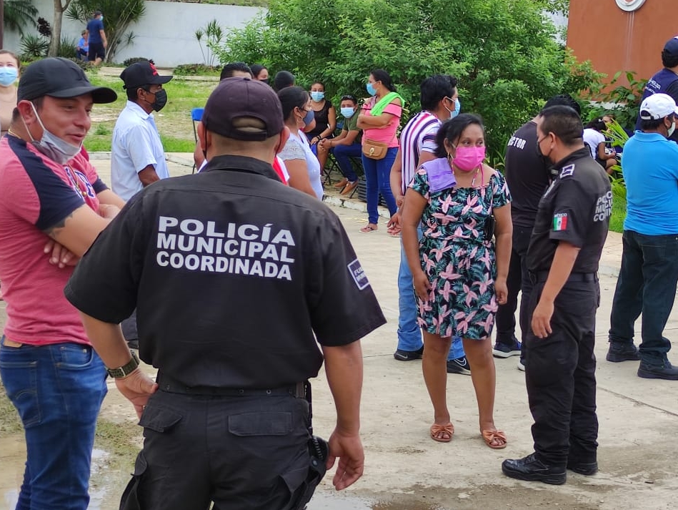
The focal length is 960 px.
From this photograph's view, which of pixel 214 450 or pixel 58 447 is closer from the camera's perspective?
pixel 214 450

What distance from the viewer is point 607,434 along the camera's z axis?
5.52 meters

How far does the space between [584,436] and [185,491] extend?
9.39 feet

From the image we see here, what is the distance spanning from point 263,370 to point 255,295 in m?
0.21

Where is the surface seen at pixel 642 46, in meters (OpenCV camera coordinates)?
(4.91, -3.38, 15.45)

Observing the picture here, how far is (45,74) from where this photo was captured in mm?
3309

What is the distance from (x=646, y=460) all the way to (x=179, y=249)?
3.45 meters

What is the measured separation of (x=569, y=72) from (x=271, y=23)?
4677 millimetres

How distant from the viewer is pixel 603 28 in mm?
16222

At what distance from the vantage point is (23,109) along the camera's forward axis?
3316mm

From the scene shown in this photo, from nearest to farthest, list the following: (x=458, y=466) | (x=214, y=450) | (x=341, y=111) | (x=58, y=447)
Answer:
(x=214, y=450) < (x=58, y=447) < (x=458, y=466) < (x=341, y=111)

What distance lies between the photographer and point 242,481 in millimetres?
2654

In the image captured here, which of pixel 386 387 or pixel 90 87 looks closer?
pixel 90 87

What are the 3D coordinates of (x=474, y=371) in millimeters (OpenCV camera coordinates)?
(745, 639, 5286)

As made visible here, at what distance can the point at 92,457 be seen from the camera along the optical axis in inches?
198

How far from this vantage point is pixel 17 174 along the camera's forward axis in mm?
3198

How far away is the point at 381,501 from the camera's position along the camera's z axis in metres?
4.58

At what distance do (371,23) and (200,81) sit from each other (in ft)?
57.3

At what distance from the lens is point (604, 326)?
7.85 meters

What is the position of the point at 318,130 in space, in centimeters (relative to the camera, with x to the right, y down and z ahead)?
(-30, -180, 1390)

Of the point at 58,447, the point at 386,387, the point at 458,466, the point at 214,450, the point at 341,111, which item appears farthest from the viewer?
the point at 341,111

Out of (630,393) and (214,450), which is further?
(630,393)

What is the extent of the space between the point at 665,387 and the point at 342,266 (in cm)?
434
